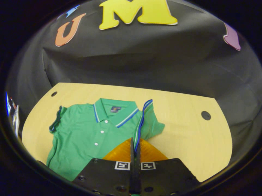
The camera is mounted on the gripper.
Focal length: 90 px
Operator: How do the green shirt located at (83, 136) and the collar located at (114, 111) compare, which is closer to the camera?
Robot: The green shirt
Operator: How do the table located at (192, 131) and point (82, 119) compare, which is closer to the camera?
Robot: The table located at (192, 131)
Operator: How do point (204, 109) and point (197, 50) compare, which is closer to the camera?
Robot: Point (197, 50)
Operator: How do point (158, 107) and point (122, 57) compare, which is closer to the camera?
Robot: Point (158, 107)
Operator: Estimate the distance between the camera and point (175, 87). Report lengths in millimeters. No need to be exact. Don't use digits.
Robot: Three hundred eighty-nine millimetres
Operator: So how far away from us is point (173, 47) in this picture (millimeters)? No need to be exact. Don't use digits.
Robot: Two hundred sixty millimetres
